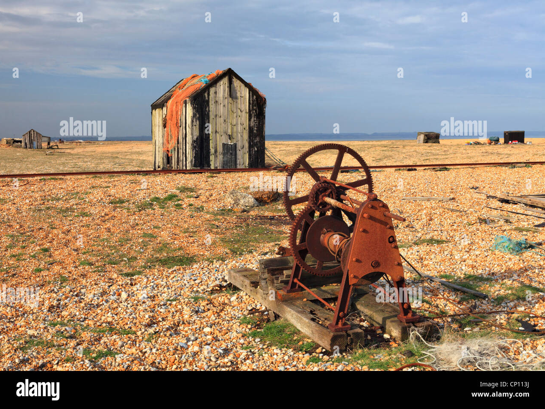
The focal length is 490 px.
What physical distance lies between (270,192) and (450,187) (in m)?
6.14

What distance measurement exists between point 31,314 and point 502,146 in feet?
111

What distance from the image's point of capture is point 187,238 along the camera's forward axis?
36.9 ft

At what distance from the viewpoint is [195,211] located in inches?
530

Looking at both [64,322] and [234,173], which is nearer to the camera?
[64,322]

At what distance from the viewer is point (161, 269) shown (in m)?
9.31

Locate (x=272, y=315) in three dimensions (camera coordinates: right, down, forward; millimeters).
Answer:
(6, 1621, 7113)

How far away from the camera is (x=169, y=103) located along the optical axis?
2077cm

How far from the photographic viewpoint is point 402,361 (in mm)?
5539

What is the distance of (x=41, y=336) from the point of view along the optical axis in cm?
637

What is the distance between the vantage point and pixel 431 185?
654 inches

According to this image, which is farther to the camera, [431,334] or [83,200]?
[83,200]

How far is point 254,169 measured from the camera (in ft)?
62.7

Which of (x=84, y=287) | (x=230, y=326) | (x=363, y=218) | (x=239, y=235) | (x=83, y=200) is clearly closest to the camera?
(x=363, y=218)

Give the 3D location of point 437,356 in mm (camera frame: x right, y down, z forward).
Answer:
(1895, 1736, 5574)

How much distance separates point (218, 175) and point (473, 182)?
917 cm

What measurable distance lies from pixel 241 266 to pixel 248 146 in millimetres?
12196

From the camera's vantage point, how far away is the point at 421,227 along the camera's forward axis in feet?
38.9

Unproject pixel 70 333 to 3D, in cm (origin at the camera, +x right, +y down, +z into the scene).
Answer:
(-271, 172, 651)

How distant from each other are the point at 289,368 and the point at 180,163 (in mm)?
16144

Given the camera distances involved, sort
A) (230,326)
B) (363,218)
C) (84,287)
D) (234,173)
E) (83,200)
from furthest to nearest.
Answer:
(234,173) > (83,200) > (84,287) > (230,326) > (363,218)

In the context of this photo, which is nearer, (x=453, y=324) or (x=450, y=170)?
(x=453, y=324)

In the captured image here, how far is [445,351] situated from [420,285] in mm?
2595
